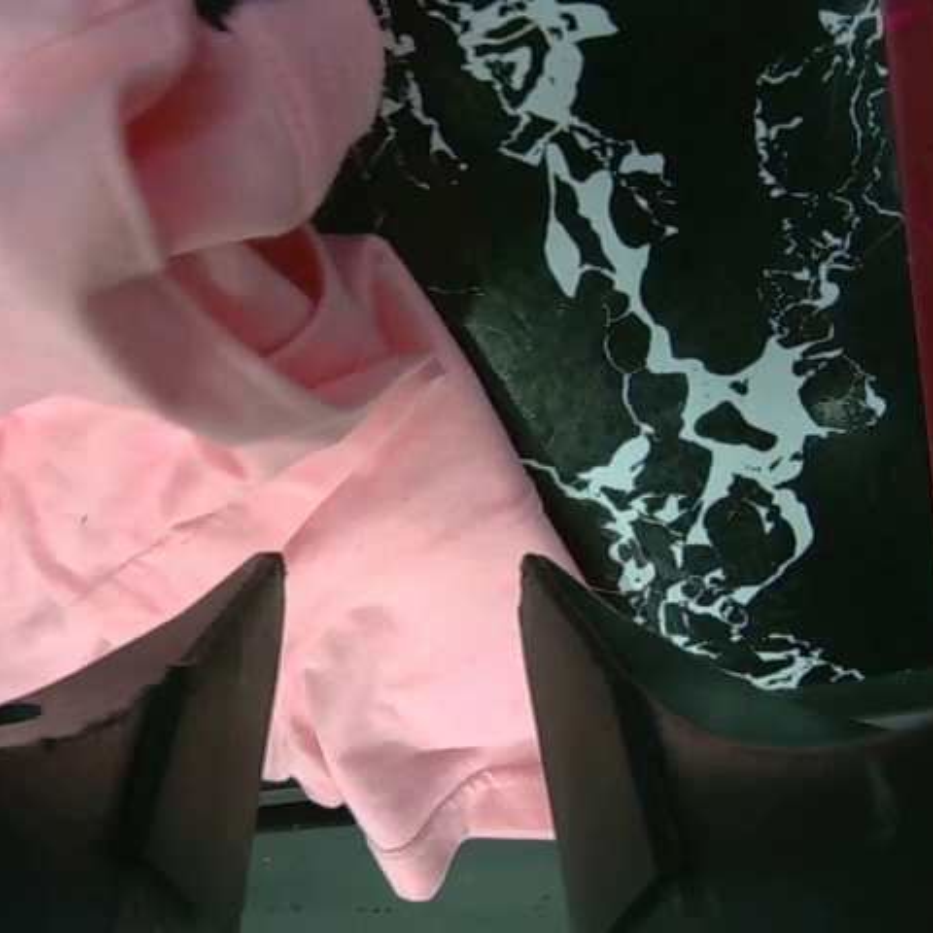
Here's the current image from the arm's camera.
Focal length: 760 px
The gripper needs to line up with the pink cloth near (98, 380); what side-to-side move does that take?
Left 43 millimetres
